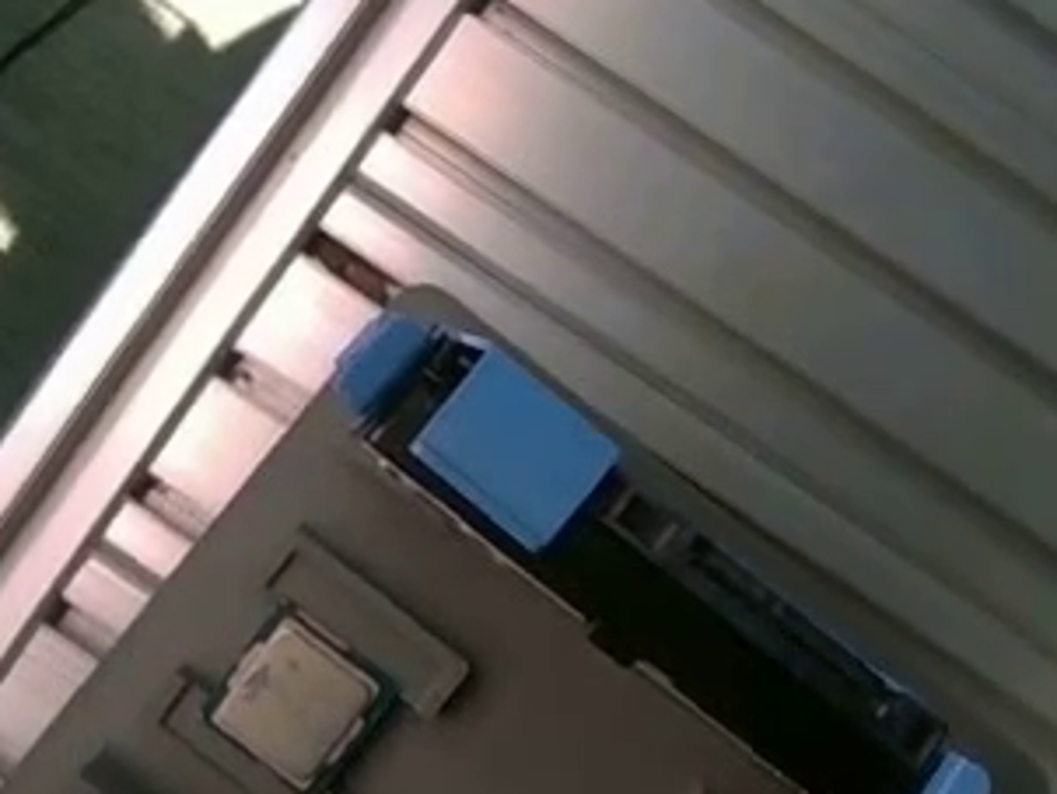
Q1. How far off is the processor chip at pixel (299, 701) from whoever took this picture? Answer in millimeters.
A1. approx. 346 mm

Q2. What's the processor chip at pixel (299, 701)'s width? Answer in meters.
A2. approx. 0.033 m

